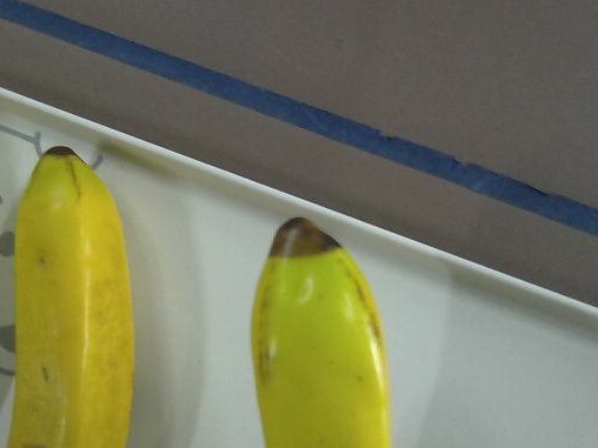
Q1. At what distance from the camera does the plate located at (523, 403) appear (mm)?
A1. 209 millimeters

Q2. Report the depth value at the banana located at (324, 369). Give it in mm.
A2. 133 millimeters

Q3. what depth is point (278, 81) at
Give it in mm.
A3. 224 millimeters

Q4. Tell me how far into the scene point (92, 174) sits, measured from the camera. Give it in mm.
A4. 202 millimeters

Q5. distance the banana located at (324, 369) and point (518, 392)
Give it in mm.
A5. 112 millimeters

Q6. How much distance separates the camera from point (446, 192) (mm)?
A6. 217 millimeters

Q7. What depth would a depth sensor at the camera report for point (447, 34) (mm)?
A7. 220 millimeters

